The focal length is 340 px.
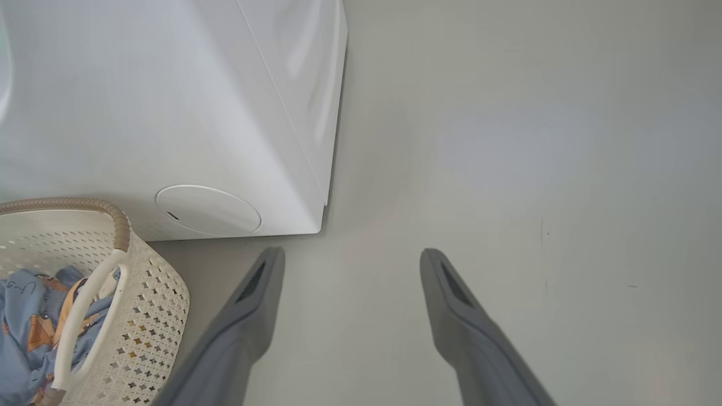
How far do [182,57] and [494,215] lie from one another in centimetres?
32.6

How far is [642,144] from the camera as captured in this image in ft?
1.305

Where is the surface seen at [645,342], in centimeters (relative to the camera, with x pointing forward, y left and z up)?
(29.4, -23.6, -11.6)

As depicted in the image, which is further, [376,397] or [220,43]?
[376,397]

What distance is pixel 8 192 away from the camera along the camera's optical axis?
0.331m

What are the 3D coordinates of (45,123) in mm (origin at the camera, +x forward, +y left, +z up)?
(241, 239, 60)

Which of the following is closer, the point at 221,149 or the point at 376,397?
the point at 221,149

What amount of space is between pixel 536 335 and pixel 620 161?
0.223m

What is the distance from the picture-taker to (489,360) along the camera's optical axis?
2.74 inches

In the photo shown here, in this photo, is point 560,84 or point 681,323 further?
point 560,84

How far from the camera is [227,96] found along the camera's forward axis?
0.702ft

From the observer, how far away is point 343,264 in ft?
1.252

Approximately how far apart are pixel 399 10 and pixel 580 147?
42.5 centimetres

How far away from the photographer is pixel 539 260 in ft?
1.140

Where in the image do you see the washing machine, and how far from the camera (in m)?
[173, 90], 0.211 m

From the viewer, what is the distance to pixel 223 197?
32.2 centimetres

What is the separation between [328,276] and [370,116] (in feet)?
0.809

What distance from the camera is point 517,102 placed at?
18.44 inches
